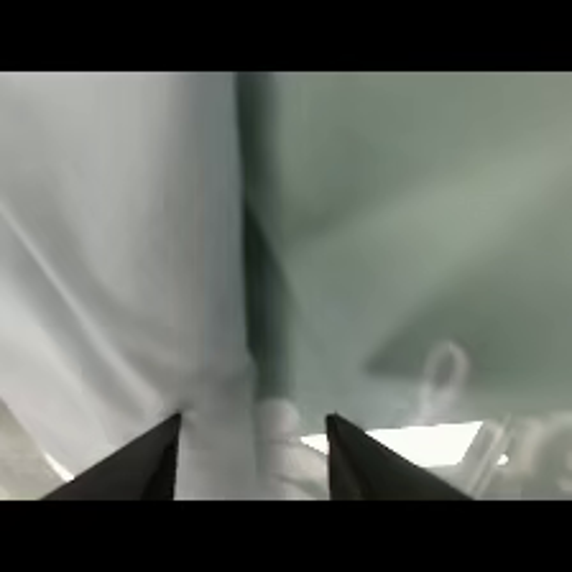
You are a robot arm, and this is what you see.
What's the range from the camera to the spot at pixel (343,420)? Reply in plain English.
From the lens, the spot at pixel (343,420) is about 189 millimeters away.
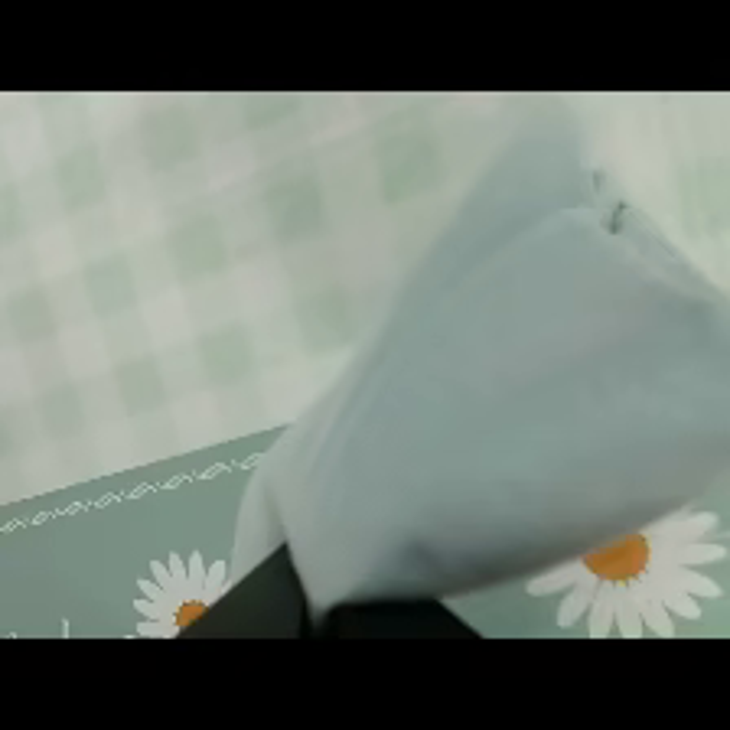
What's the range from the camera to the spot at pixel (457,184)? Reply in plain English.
From the lens, the spot at pixel (457,184) is about 463 millimeters away.
